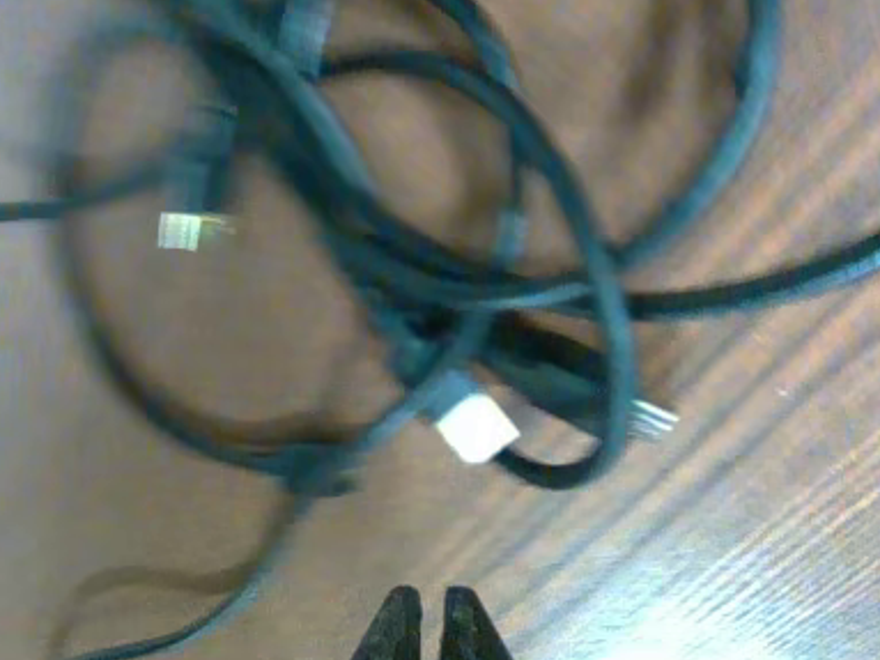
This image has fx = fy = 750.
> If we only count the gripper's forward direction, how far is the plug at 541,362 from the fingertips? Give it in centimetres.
The plug at 541,362 is 8.6 cm ahead.
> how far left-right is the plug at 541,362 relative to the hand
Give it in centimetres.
2.4 cm to the right or so.
